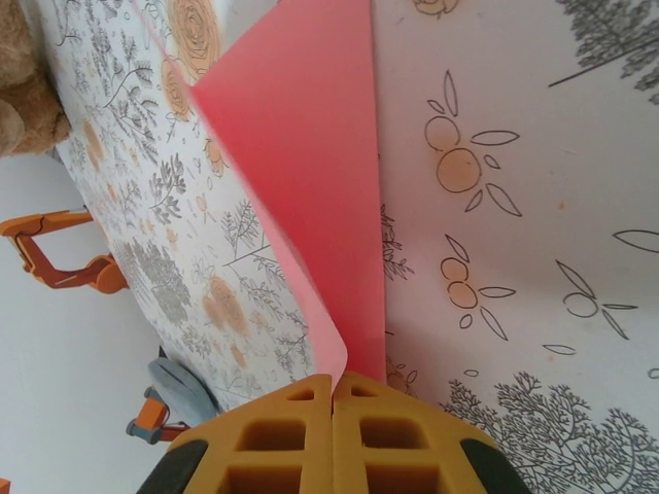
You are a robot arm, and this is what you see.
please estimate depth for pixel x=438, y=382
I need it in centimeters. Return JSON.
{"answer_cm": 14.2}
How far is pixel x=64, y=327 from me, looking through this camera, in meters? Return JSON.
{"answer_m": 0.606}
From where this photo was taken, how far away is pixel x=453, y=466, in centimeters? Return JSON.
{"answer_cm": 5.7}
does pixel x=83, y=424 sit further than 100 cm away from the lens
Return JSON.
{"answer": false}
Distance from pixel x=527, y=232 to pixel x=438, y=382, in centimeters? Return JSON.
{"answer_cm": 7.1}
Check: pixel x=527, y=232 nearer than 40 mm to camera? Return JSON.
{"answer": false}
